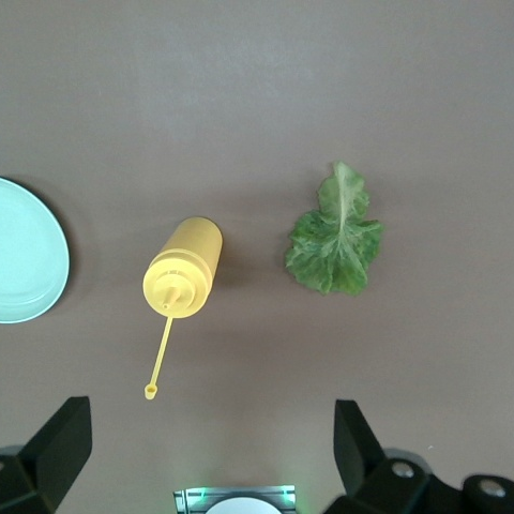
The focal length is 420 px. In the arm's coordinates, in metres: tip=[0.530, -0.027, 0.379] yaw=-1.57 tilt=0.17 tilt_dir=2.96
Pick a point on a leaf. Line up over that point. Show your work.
Leaf: pixel (335, 245)
Spot straight below the gripper: (242, 220)
Offset right in the image ≈ 0.117 m
Offset up in the image ≈ -0.030 m
Image right, in the arm's axes = (cos(yaw), sin(yaw)) = (cos(-1.57), sin(-1.57)) = (0.001, -1.000)
Image up, in the arm's axes = (-sin(yaw), cos(yaw)) = (1.000, 0.001)
Move = offset right * image right + offset up * image up = 0.117 * (0.001, -1.000) + (-0.030) * (1.000, 0.001) = (-0.030, -0.117) m
Goal = tip + move = (0.530, -0.027) + (-0.030, -0.117) = (0.500, -0.144) m
Distance to move = sqrt((-0.030)^2 + (-0.117)^2) = 0.121 m
Lined up before the move (within 0.02 m)? 0.121 >= 0.02, so no
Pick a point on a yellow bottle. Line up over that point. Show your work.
Yellow bottle: pixel (179, 277)
Spot straight below the gripper: (242, 220)
Offset right in the image ≈ -0.053 m
Offset up in the image ≈ -0.019 m
Image right, in the arm's axes = (cos(yaw), sin(yaw)) = (cos(-1.57), sin(-1.57)) = (0.001, -1.000)
Image up, in the arm's axes = (-sin(yaw), cos(yaw)) = (1.000, 0.001)
Move = offset right * image right + offset up * image up = -0.053 * (0.001, -1.000) + (-0.019) * (1.000, 0.001) = (-0.019, 0.053) m
Goal = tip + move = (0.530, -0.027) + (-0.019, 0.053) = (0.511, 0.026) m
Distance to move = sqrt((-0.019)^2 + 0.053^2) = 0.056 m
Lined up before the move (within 0.02 m)? 0.056 >= 0.02, so no
